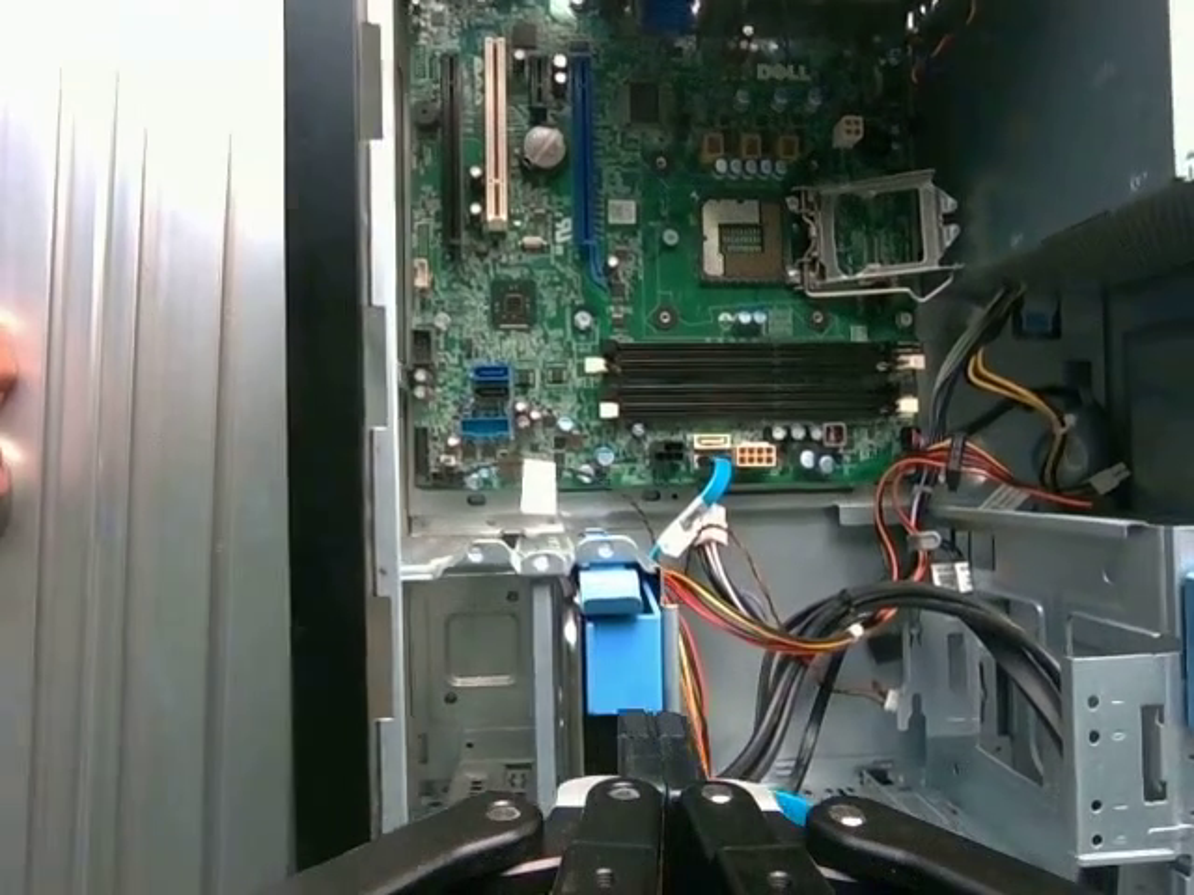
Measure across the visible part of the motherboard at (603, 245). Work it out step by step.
Real size ≈ 24.5 cm
Edges: (413, 245), (946, 245)
Size in pixels = 946 − 413 = 533 px
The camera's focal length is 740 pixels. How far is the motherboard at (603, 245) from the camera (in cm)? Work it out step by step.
Depth = focal length × real size ÷ size in pixels = 740 × 24.5 ÷ 533 = 34.0 cm
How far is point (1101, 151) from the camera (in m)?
0.249
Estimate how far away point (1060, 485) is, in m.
0.365
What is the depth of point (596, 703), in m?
0.201
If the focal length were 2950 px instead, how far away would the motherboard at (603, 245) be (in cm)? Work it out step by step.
Depth = focal length × real size ÷ size in pixels = 2950 × 24.5 ÷ 533 = 135.6 cm
